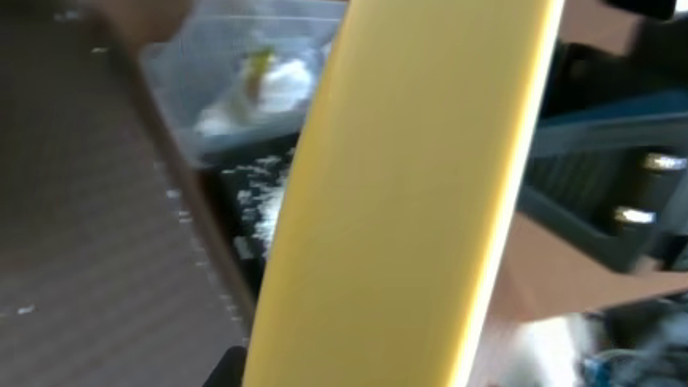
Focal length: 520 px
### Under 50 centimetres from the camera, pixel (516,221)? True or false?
False.

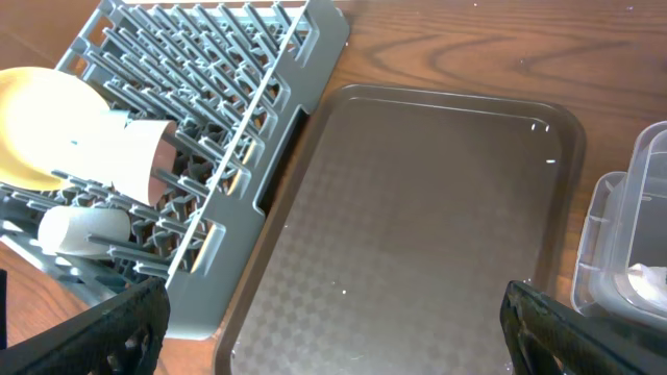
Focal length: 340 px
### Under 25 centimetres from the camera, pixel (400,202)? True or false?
False.

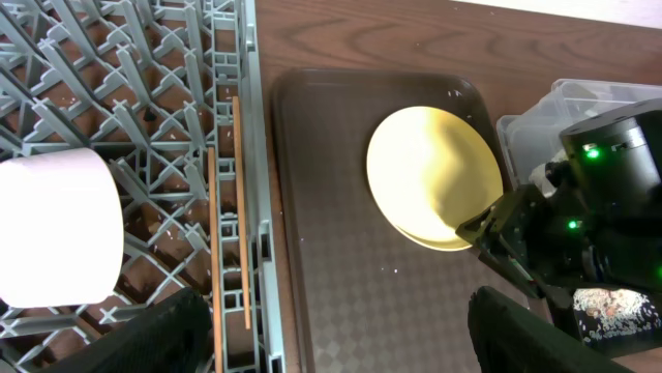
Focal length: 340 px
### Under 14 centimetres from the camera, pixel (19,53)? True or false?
False.

